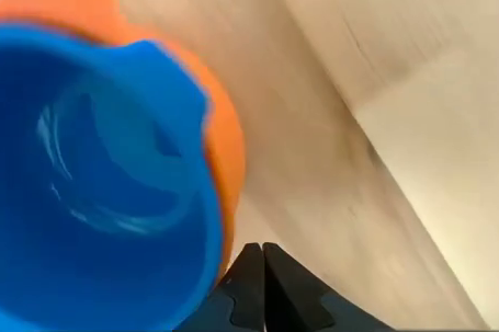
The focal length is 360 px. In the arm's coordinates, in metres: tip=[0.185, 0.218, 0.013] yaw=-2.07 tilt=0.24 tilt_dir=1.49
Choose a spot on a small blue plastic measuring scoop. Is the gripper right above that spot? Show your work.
Small blue plastic measuring scoop: pixel (47, 184)
Spot straight below the gripper: (274, 212)
Error right in the image ~ -0.087 m
Error up in the image ~ 0.009 m
Image right, in the arm's axes = (cos(yaw), sin(yaw)) = (cos(-2.07), sin(-2.07)) = (-0.479, -0.878)
Image up, in the arm's axes = (-sin(yaw), cos(yaw)) = (0.878, -0.479)
Move = error right * image right + error up * image up = -0.087 * (-0.479, -0.878) + 0.009 * (0.878, -0.479) = (0.050, 0.072) m
Goal = tip + move = (0.185, 0.218) + (0.050, 0.072) = (0.235, 0.290) m
Distance to move = sqrt(0.050**2 + 0.072**2) = 0.088 m
Lined up (within 0.02 m)? 0.088 >= 0.02, so no
